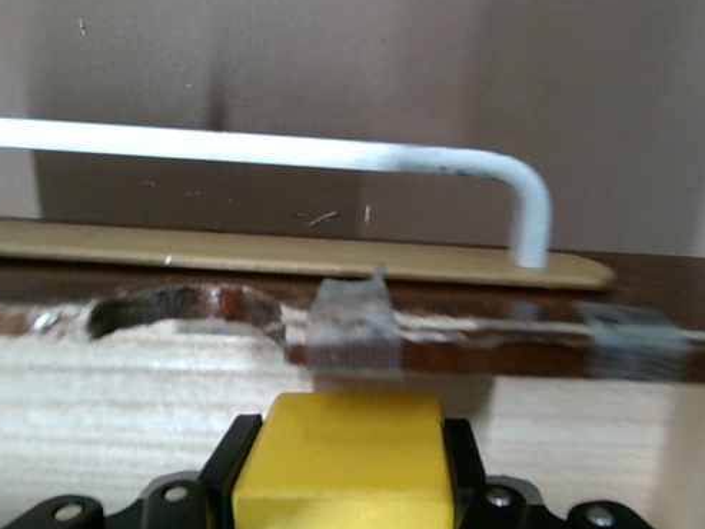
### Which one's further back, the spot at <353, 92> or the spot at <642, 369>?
spot at <353, 92>

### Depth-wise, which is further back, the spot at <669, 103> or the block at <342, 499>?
spot at <669, 103>

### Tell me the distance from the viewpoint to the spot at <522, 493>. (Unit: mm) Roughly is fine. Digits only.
115

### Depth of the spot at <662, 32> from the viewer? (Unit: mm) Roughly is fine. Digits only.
262

